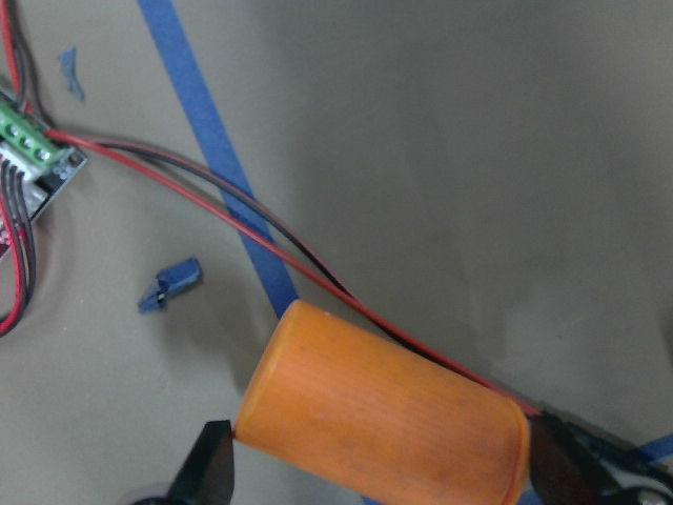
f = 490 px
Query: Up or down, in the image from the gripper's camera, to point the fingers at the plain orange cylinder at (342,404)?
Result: Up.
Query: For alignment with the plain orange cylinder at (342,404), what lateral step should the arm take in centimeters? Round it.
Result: Left 1 cm.
